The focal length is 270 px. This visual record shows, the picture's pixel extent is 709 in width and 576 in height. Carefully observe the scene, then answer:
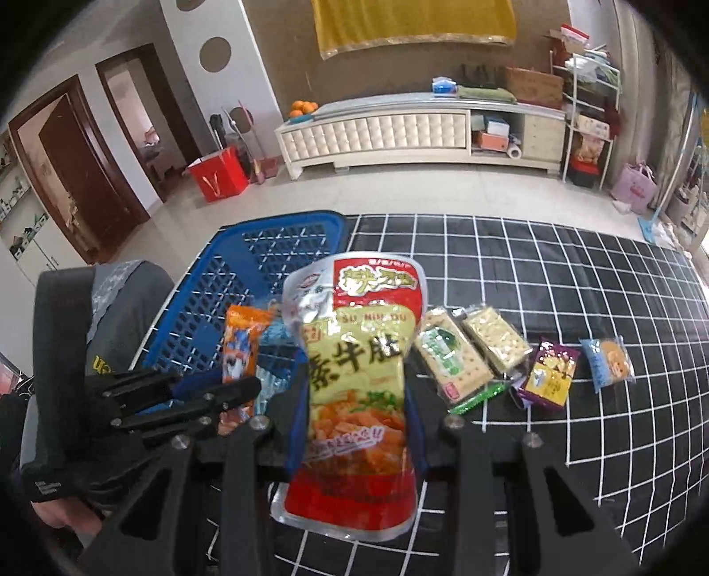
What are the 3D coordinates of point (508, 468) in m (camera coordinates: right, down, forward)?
(0.046, 0.050, 0.060)

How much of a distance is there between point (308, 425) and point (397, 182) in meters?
1.451

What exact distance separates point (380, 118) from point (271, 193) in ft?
2.719

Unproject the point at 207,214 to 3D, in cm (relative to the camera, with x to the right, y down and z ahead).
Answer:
(-108.9, -63.1, 170.3)

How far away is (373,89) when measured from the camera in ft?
4.419

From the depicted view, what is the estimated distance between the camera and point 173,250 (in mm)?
1520

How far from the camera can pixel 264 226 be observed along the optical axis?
292 millimetres

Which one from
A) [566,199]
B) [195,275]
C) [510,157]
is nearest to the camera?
[195,275]

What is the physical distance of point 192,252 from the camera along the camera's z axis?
141.8 centimetres

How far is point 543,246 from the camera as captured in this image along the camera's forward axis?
34.6 centimetres

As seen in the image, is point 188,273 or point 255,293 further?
point 188,273

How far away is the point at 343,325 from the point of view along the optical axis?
0.370 ft

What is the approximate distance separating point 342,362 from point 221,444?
0.055m

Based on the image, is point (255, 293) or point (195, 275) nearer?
point (195, 275)

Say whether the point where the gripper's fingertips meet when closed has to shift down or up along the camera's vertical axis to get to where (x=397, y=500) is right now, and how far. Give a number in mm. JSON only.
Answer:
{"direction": "down", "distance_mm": 42}

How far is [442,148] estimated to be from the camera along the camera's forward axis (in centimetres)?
129.7

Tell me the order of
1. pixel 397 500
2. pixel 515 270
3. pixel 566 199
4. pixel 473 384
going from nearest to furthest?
pixel 397 500 < pixel 473 384 < pixel 515 270 < pixel 566 199

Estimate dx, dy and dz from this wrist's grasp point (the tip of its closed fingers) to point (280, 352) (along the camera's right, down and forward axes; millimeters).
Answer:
(-95, 28, 199)

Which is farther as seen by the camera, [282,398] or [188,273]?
[188,273]

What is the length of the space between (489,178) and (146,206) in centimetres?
310.1

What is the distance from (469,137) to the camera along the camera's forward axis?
1.193m

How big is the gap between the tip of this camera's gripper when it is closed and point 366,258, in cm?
6.1

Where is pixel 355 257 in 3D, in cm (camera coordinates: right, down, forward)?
(0.0, -2.3, 14.4)

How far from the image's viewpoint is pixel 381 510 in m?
0.081

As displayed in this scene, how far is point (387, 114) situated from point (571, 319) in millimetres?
1385

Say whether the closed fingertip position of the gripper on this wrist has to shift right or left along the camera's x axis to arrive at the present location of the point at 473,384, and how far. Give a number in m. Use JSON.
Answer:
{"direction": "right", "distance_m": 0.117}

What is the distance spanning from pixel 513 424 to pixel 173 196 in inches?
128.88
